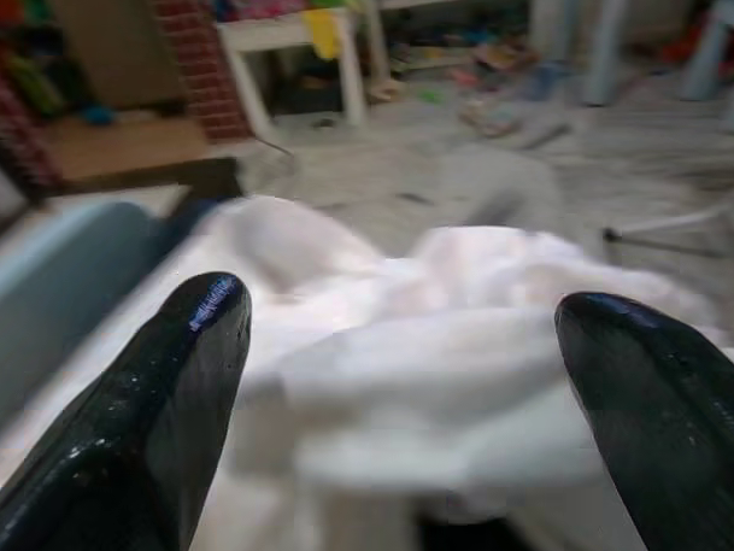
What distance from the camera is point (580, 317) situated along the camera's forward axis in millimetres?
94

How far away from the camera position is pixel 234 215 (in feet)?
0.802

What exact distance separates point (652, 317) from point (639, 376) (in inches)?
0.44

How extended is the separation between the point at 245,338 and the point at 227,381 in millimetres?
13

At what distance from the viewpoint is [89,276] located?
0.310 metres

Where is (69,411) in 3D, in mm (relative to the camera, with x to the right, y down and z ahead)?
(-38, 17, 62)

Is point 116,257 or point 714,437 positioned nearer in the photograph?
point 714,437

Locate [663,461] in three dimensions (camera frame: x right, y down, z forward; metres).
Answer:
(0.043, 0.027, 0.069)

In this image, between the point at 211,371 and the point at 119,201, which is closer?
the point at 211,371

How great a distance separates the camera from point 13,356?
0.263 metres

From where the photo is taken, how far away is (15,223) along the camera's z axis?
2.752 feet

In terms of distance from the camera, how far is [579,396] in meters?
0.096

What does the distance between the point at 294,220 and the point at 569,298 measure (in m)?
0.176

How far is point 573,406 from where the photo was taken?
95 mm

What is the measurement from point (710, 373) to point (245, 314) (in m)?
0.080

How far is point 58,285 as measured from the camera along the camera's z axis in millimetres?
291

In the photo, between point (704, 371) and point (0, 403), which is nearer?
point (704, 371)
